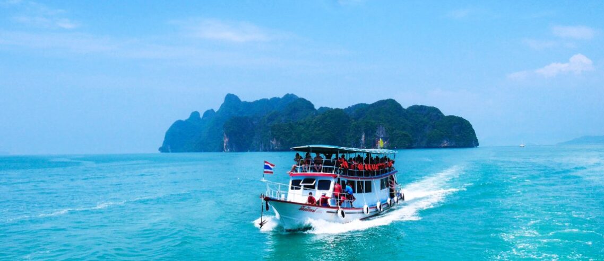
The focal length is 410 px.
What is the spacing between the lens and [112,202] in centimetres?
3612

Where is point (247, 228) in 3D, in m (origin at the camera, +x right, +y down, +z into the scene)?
(-3.41, 6.09, 25.17)

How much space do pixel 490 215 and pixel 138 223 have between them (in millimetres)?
23513

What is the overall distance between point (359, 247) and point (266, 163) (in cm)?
702

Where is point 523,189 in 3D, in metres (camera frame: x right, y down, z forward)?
(20.78, 5.59, 38.12)

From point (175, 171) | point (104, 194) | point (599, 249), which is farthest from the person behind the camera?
point (175, 171)

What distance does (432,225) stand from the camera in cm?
2522

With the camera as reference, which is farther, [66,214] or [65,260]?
[66,214]

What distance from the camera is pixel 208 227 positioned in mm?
25547

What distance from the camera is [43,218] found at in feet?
93.8

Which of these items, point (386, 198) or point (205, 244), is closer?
point (205, 244)

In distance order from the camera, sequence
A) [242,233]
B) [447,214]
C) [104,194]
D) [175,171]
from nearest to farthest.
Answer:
[242,233] → [447,214] → [104,194] → [175,171]

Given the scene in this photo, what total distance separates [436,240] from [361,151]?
7.11m

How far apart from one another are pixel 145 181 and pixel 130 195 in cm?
1581

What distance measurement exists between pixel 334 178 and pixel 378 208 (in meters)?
5.56

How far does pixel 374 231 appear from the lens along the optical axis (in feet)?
78.2

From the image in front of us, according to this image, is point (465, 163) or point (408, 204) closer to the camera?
point (408, 204)

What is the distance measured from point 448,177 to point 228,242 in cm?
3827

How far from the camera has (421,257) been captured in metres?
19.1

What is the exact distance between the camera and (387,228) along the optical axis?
80.7 feet

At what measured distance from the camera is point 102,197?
130ft

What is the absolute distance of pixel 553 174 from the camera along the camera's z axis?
5112 centimetres

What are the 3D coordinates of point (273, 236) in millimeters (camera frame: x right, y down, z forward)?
(-1603, 6021, 22891)
